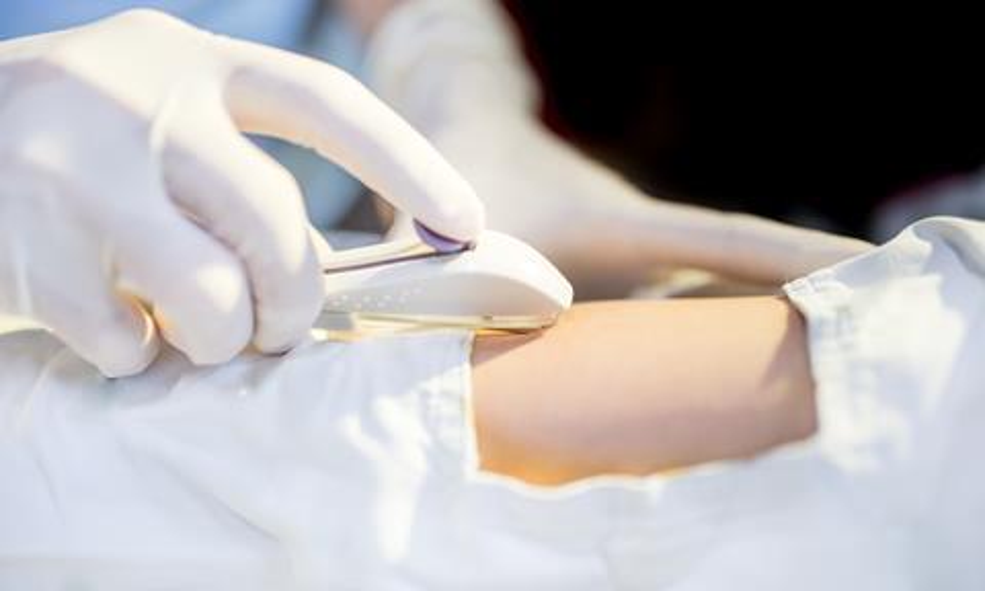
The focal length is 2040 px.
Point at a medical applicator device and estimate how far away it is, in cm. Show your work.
Location: (448, 284)
Edges: (325, 280), (571, 288)
Apparent size = √((571 - 325)² + (288 - 280)²) = 246 px
Actual size ≈ 6.8 cm
Distance = focal length · actual size / apparent size = 2040 · 6.8 / 246 = 56.4 cm
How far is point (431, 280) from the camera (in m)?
0.558
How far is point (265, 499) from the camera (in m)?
0.535
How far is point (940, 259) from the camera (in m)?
0.550
